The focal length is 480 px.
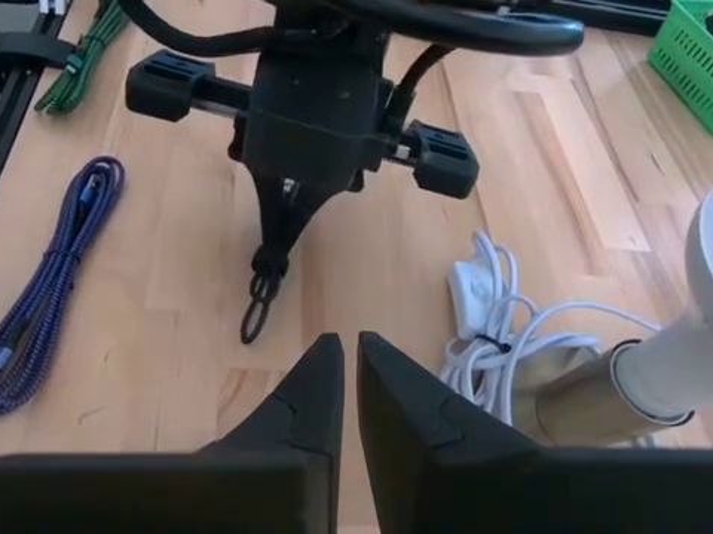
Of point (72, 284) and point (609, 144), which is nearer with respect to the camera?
point (72, 284)

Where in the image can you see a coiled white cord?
(499, 334)

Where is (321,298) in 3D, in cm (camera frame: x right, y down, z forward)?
(-2.2, 2.0, 29.8)

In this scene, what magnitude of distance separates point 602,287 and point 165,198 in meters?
0.311

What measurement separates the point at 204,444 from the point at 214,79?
0.605ft

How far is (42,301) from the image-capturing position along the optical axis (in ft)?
0.786

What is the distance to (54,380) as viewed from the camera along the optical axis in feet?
0.762

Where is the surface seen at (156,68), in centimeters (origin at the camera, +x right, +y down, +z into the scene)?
(-9.7, -9.6, 22.4)

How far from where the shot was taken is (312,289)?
299 mm

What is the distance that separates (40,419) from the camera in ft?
0.726

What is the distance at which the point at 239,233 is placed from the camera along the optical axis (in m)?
0.308

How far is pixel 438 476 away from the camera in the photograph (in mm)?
63

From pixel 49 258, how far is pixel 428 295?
22.8 cm

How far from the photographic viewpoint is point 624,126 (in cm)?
47.7

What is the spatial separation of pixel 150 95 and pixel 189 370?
0.142m

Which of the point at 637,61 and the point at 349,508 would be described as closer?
the point at 349,508

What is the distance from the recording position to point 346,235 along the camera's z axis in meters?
0.329
